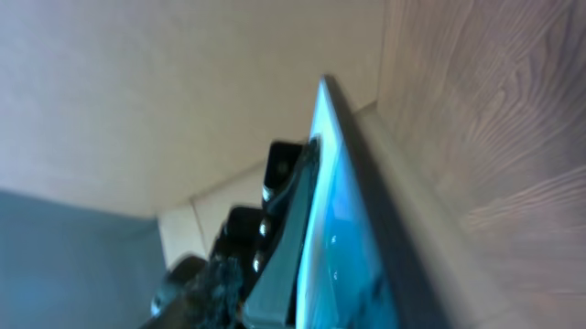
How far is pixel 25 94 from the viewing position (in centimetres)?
38.9

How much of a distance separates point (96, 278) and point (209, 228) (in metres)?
0.369

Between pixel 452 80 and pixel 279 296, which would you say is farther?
pixel 452 80

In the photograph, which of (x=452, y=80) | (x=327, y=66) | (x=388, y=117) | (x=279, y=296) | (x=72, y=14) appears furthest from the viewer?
(x=388, y=117)

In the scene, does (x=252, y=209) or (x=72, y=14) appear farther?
(x=72, y=14)

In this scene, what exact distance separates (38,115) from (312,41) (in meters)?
0.446

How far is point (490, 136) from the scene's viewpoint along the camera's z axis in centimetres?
45.9

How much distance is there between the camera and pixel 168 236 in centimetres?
95.6

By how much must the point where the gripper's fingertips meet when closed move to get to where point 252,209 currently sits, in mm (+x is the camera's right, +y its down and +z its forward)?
(-24, -5, 93)

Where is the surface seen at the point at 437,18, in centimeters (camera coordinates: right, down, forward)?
(21.3, -20.9, 42.6)

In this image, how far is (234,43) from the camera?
0.464 m

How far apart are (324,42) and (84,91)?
1.318 ft

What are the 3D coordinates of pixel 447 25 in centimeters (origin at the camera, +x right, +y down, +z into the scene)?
(22.1, -19.5, 41.5)

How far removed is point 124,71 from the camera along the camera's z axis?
424 mm

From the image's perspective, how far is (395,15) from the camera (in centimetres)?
52.8

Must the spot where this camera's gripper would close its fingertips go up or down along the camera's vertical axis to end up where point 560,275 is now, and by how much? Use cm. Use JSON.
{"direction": "down", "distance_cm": 15.0}

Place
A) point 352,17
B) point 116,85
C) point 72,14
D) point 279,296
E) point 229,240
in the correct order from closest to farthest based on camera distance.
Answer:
point 279,296
point 229,240
point 72,14
point 116,85
point 352,17

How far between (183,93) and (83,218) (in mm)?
494

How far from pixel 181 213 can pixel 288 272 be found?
0.916m

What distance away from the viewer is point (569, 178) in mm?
359

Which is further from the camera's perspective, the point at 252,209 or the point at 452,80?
the point at 452,80

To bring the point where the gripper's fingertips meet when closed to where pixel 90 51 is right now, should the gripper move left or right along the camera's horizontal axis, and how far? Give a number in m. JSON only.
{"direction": "left", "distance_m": 0.256}

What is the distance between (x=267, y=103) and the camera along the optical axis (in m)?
0.645

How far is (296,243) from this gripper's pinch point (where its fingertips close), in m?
0.027

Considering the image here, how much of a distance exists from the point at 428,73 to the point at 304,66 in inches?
9.03

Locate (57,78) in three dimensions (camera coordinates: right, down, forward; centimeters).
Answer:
(-30.9, -11.3, 38.9)

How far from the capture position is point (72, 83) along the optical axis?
1.329 ft
